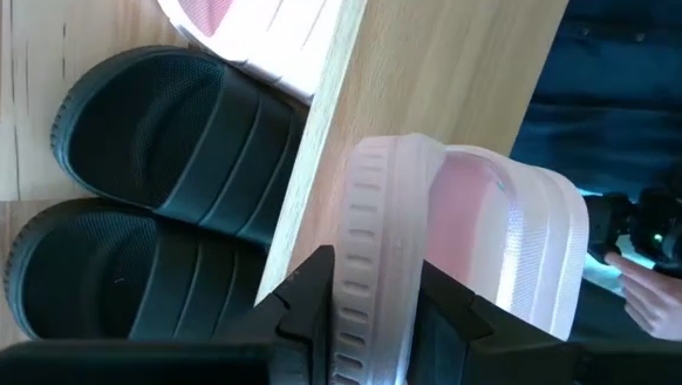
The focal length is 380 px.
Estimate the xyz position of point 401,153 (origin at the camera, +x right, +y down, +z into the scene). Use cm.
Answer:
(1.2, -0.8, 7.9)

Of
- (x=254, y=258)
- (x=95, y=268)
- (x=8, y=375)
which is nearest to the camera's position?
(x=8, y=375)

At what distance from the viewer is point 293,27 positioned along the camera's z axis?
233 mm

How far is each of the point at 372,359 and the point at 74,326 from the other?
0.217 metres

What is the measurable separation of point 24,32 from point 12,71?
0.063ft

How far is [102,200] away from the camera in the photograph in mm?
217

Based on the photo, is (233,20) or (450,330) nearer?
(450,330)

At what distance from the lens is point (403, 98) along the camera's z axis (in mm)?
160

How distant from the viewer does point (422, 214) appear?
0.074 meters

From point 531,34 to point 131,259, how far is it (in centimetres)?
28.4

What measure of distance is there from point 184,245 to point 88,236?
5.2 centimetres

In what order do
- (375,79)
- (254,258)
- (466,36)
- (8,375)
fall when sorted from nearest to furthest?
1. (8,375)
2. (375,79)
3. (466,36)
4. (254,258)

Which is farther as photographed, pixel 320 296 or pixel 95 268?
pixel 95 268

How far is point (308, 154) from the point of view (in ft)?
0.457

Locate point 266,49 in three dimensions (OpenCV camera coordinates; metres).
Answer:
(-0.046, -0.088, 0.234)

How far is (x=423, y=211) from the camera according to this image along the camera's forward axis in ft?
0.243

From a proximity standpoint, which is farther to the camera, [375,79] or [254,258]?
[254,258]

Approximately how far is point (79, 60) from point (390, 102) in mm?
167

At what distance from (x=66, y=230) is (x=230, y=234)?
91 mm

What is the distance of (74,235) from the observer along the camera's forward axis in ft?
0.659

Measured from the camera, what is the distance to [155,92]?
7.98 inches

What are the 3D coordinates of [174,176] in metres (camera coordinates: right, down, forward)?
(-0.097, -0.009, 0.217)

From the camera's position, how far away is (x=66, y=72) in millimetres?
194
